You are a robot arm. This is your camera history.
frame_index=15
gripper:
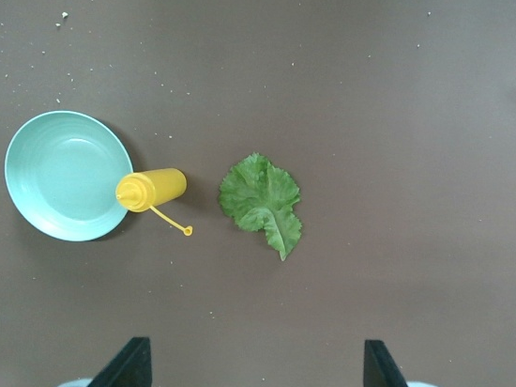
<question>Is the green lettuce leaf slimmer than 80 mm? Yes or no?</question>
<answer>no</answer>
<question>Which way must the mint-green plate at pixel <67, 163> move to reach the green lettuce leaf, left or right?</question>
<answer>right</answer>
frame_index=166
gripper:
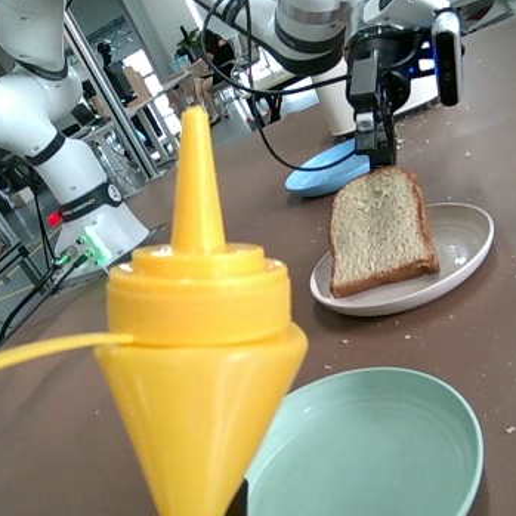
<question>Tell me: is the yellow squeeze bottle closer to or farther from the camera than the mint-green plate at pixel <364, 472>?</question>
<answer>closer</answer>
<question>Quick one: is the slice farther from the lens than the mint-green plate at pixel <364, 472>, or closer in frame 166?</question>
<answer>farther</answer>
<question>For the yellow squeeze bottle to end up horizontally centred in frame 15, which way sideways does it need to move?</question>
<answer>right</answer>
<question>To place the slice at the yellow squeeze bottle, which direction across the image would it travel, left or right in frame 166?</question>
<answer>left</answer>
